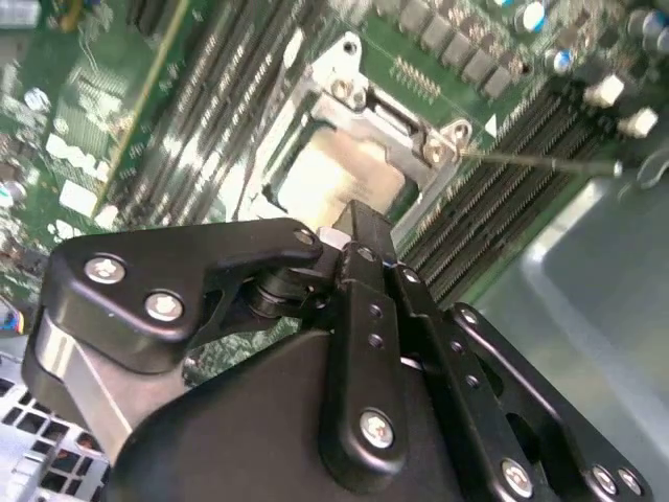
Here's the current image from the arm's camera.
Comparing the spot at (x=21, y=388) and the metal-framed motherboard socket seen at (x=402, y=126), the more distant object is the spot at (x=21, y=388).
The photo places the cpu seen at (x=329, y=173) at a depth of seven inches.
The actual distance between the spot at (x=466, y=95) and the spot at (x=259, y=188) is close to four inches.
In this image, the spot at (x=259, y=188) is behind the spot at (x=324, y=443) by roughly five inches.
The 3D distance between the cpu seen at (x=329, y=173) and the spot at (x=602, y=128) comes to four inches.
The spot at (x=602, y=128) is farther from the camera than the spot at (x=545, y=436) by three inches.
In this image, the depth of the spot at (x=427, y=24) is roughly six inches.
